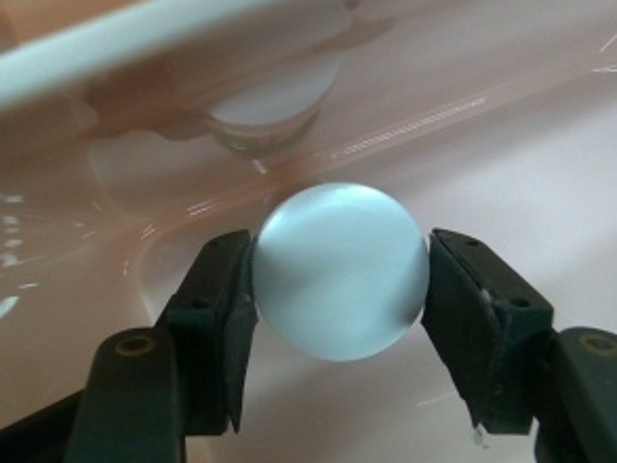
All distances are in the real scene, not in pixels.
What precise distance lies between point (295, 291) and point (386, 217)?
24 mm

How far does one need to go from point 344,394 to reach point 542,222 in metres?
0.091

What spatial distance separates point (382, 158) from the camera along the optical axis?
0.155 metres

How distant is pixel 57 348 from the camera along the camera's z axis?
0.501ft

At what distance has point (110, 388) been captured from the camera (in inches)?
2.32

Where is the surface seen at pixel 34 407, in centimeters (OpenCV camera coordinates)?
(-9.5, 6.1, 15.4)

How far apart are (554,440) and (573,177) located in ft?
0.384

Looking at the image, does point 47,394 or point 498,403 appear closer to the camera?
point 498,403

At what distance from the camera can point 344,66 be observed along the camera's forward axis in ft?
0.497

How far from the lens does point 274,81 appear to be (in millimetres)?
150

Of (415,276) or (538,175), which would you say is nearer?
(415,276)

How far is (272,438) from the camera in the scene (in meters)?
0.159

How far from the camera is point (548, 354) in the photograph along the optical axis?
0.072m

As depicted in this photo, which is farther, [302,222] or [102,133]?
[102,133]

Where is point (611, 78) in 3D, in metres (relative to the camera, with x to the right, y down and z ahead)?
(0.103, -0.052, 0.158)

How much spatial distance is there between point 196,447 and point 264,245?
0.100m

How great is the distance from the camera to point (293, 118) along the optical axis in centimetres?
15.2
